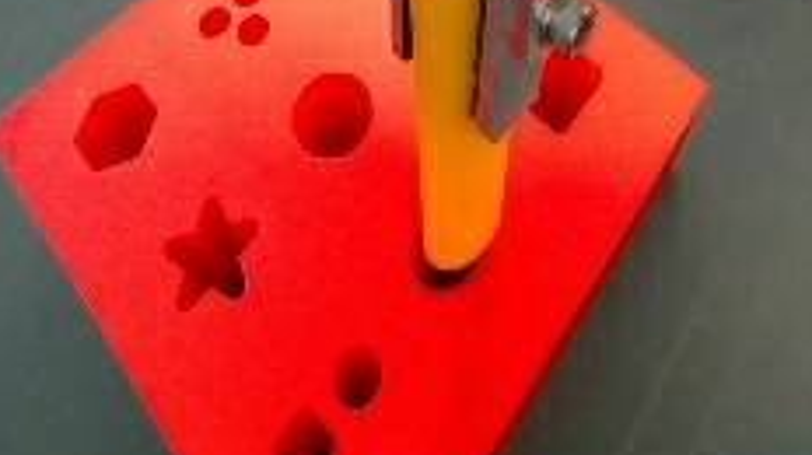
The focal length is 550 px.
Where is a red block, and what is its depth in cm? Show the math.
Pixel: (243, 222)
Opposite edges: (70, 63), (543, 376)
Span in pixels = √((543 − 70)² + (376 − 63)²) = 567 px
Physical span ≈ 23.3 cm
Distance from the camera = focal length × physical span / span in pixels = 550 × 23.3 / 567 = 22.6 cm
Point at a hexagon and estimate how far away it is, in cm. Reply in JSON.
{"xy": [117, 127], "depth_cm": 25.4}
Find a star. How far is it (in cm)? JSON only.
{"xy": [208, 257], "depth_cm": 22.7}
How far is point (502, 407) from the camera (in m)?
0.187
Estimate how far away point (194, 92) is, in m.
0.244
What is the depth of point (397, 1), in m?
0.139
